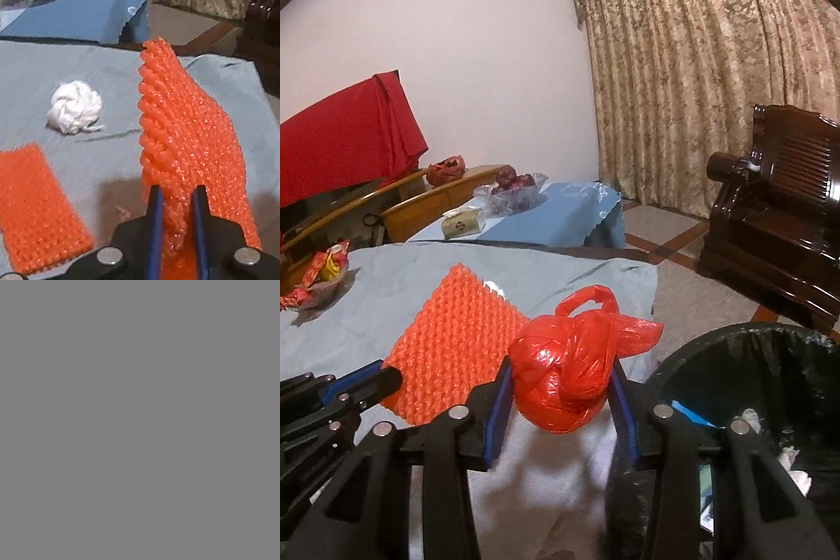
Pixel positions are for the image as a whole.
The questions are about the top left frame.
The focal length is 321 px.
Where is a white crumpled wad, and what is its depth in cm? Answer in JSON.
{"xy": [74, 108], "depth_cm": 33.6}
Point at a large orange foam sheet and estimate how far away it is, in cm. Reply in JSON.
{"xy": [190, 137], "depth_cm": 14.6}
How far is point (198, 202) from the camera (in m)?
0.104
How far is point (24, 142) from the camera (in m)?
0.324
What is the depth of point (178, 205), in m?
0.113
